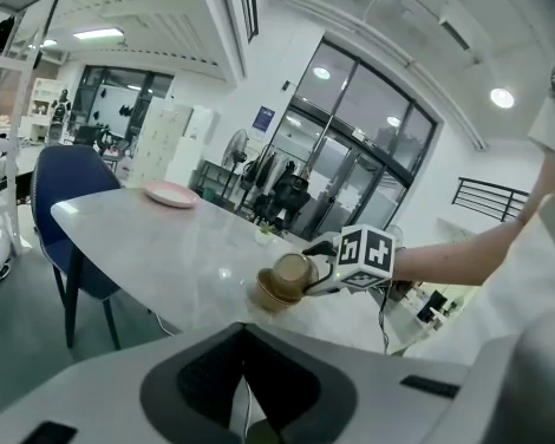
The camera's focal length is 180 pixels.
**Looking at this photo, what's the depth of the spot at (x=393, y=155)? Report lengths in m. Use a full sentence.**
Relative to the camera, the spot at (x=393, y=155) sits at a depth of 4.09 m.

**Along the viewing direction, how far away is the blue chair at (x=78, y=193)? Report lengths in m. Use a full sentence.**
The distance between the lens and the blue chair at (x=78, y=193) is 0.44 m.

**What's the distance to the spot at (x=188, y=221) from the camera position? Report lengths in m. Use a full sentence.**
The distance from the camera to the spot at (x=188, y=221) is 0.57 m.

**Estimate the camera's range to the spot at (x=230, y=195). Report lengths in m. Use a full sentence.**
Measured from the camera, the spot at (x=230, y=195) is 3.71 m away.

